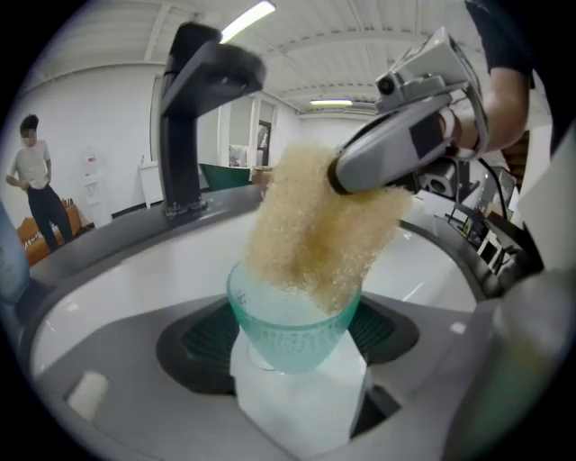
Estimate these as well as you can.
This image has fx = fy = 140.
<question>The surface at [243, 112] to the surface at [239, 140], how far? (in centimeters)</question>
<answer>81 cm</answer>
<question>The surface at [233, 112]: how much farther than the surface at [320, 176]? (in centimeters)</question>
<answer>261 cm</answer>
<question>Any idea how far the surface at [320, 176] is from the surface at [216, 137]? (in centimeters)</question>
<answer>377 cm</answer>
<question>Which object lies further away from the lens, the surface at [367, 212] or the surface at [239, 140]?</question>
<answer>The surface at [239, 140]</answer>
<question>Please tell me the depth of the surface at [216, 137] as seen from the camera. (in centimeters)</question>
<answer>262 cm</answer>
